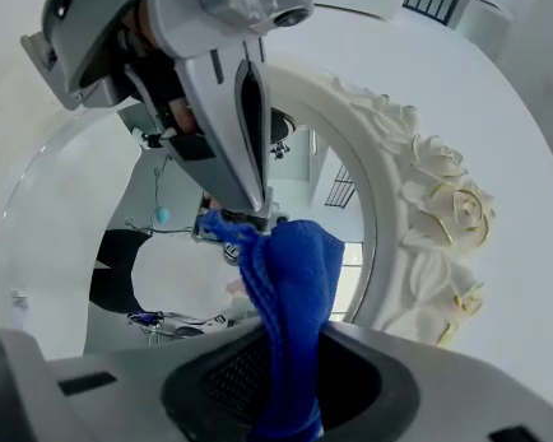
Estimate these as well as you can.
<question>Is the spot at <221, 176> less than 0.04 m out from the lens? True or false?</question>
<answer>false</answer>
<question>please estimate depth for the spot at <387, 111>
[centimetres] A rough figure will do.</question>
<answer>15 cm</answer>
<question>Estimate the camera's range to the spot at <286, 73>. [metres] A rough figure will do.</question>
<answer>0.21 m</answer>
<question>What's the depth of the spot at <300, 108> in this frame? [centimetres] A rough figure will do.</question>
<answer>23 cm</answer>
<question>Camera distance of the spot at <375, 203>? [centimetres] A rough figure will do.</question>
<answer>15 cm</answer>
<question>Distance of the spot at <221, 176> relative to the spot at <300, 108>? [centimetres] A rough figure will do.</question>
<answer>19 cm</answer>
